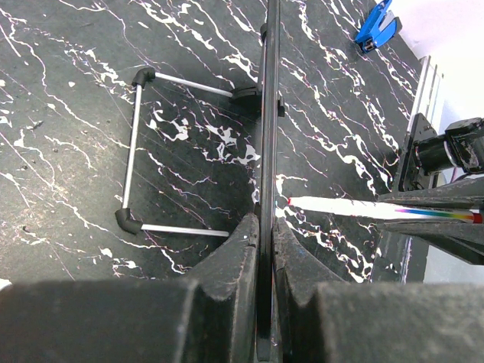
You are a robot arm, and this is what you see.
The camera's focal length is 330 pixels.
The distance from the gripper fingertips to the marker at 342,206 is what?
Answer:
7.1 centimeters
